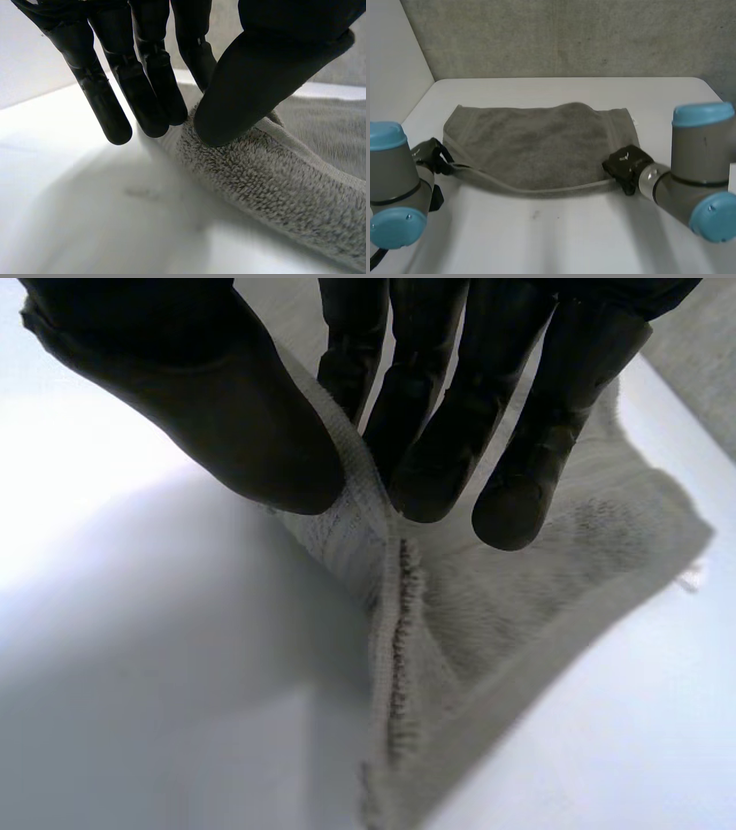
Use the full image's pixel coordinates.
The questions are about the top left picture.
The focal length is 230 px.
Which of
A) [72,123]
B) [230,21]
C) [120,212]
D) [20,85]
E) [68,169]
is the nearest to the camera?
[120,212]

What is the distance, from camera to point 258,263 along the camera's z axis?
120 mm

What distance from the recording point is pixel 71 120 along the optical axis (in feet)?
0.929

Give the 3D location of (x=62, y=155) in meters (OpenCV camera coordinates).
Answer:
(-0.113, 0.015, 0.208)

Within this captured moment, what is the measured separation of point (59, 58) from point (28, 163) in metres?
0.309

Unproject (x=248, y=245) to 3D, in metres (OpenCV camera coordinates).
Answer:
(0.037, 0.062, 0.129)

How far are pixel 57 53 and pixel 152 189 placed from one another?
0.388 m

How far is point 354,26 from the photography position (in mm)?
566

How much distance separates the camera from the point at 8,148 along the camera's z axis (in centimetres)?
21.5

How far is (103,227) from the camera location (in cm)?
13.5

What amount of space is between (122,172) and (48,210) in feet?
0.192

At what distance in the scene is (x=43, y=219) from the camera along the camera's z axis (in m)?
0.139

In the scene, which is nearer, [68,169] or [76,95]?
[68,169]

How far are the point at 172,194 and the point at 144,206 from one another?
2.3 cm

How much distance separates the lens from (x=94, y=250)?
0.398ft

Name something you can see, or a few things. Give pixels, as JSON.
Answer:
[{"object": "towel", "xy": [274, 177]}]

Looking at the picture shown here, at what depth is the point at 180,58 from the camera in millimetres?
676

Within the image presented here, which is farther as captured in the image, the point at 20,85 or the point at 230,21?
the point at 230,21
